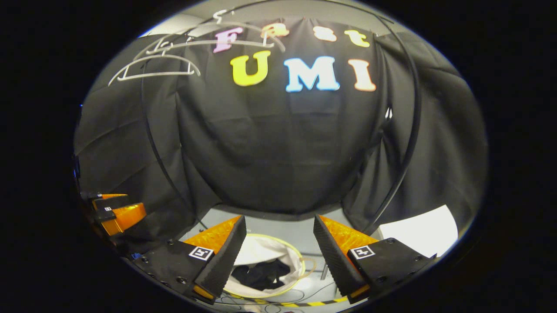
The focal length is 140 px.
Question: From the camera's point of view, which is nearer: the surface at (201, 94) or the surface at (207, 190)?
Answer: Pretty sure it's the surface at (201, 94).

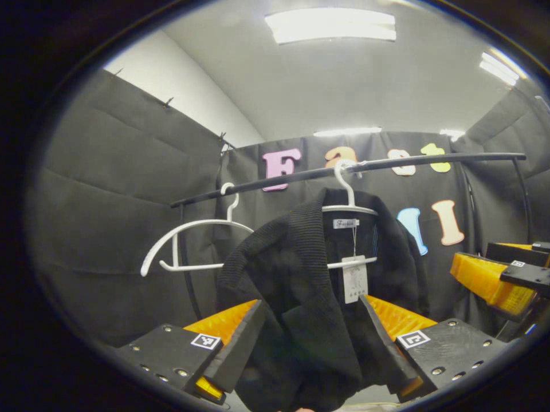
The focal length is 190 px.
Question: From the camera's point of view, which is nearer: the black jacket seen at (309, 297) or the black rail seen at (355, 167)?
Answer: Pretty sure it's the black jacket.

